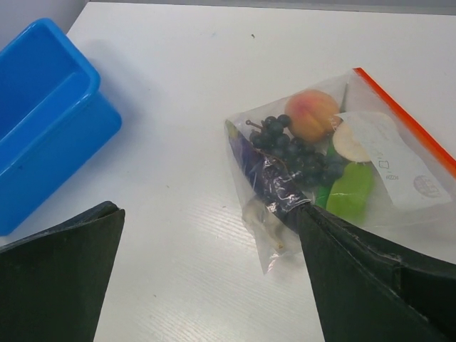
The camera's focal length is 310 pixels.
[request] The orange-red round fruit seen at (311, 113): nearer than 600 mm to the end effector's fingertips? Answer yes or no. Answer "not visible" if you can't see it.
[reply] Yes.
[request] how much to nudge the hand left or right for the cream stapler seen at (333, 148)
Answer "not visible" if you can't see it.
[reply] not visible
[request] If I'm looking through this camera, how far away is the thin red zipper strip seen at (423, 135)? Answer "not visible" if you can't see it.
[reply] Approximately 354 mm.
